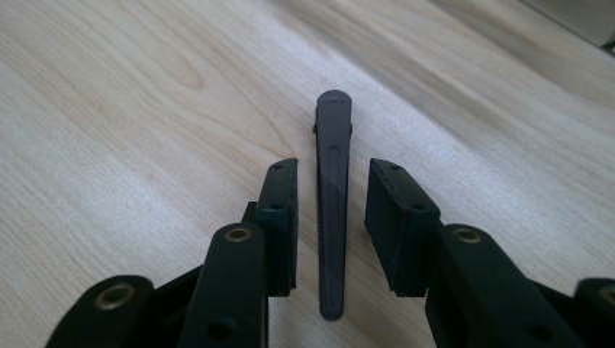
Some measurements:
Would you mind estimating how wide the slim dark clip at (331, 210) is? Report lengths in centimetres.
1.0 centimetres
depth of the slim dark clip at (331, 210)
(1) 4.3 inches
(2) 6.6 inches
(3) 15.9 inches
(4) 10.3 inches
(1) 4.3 inches
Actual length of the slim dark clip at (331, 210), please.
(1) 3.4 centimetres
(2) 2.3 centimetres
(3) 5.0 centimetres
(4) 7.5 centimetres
(4) 7.5 centimetres
